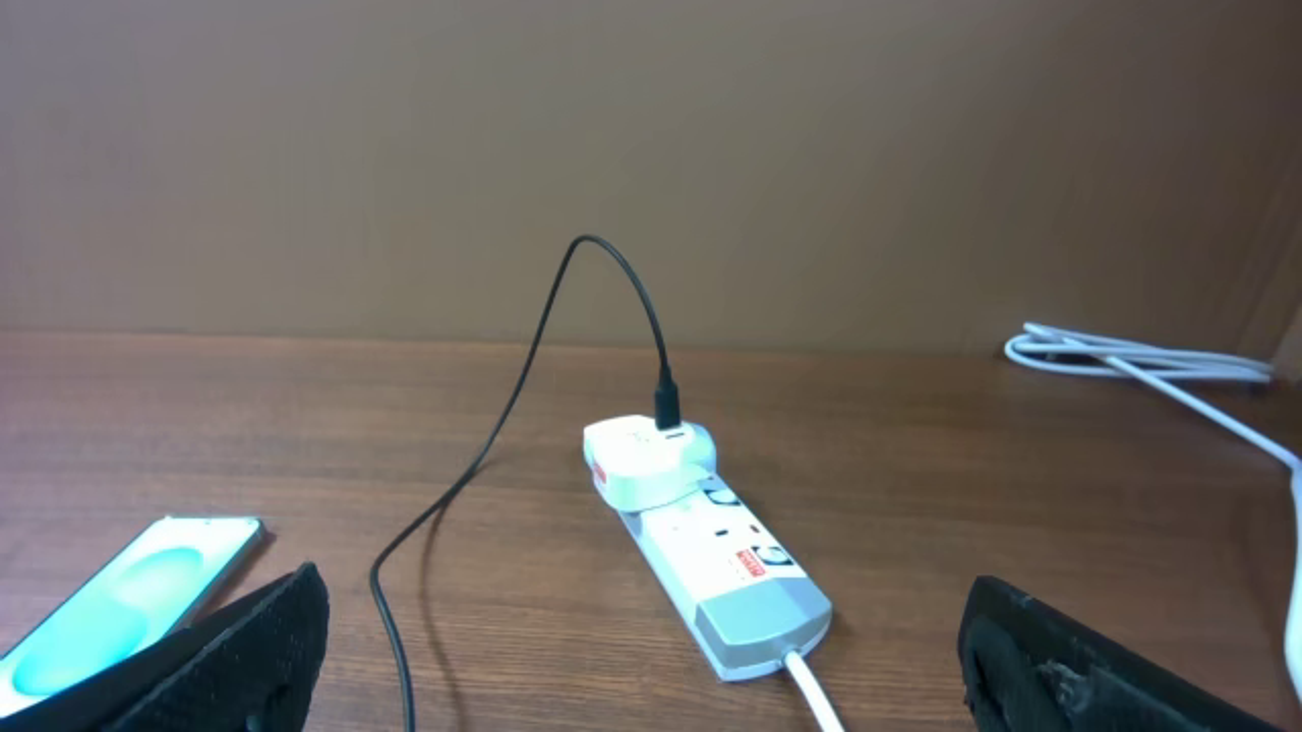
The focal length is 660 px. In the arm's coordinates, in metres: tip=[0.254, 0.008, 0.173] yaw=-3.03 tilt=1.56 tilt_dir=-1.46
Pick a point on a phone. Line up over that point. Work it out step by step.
Phone: at (155, 582)
Where the gripper would land: below the picture
Error right in the picture ≈ -0.255 m
Error up in the picture ≈ 0.191 m
Picture right, in the arm's axes = (cos(yaw), sin(yaw)) = (cos(-3.03), sin(-3.03)) = (-0.994, -0.111)
Picture up, in the arm's axes = (-sin(yaw), cos(yaw)) = (0.111, -0.994)
Move = error right × picture right + error up × picture up = -0.255 × (-0.994, -0.111) + 0.191 × (0.111, -0.994) = (0.275, -0.162) m
New position = tip + move = (0.254, 0.008) + (0.275, -0.162) = (0.529, -0.154) m
Distance to move = √(0.275² + (-0.162)²) = 0.319 m
Already lined up (within 0.02 m)? 0.319 ≥ 0.02, so no
